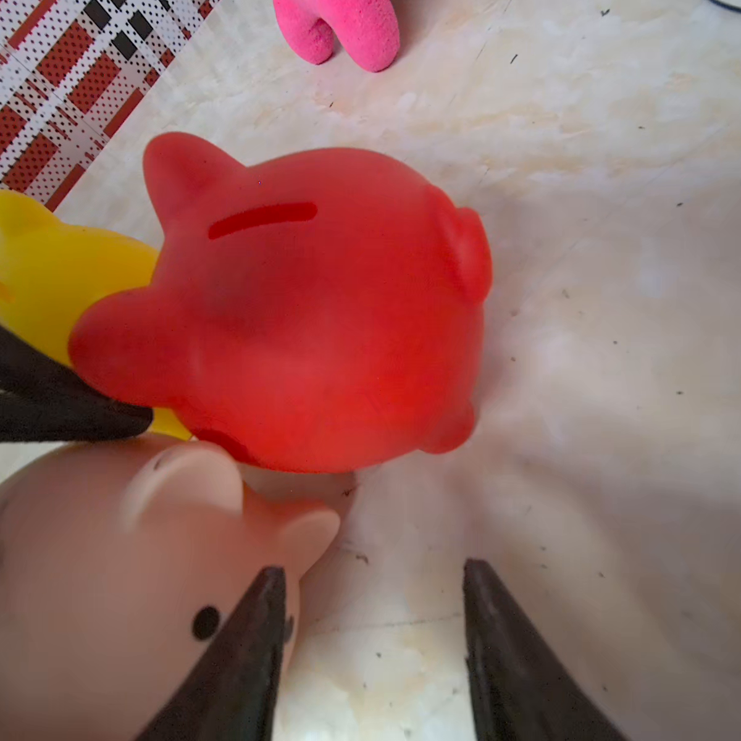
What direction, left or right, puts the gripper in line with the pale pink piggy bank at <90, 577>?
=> left
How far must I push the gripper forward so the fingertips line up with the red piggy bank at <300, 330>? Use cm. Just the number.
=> 3.3
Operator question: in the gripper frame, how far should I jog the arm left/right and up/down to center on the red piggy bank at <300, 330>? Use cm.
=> left: 1.8; up: 4.9
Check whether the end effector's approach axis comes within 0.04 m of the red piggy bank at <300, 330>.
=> No.
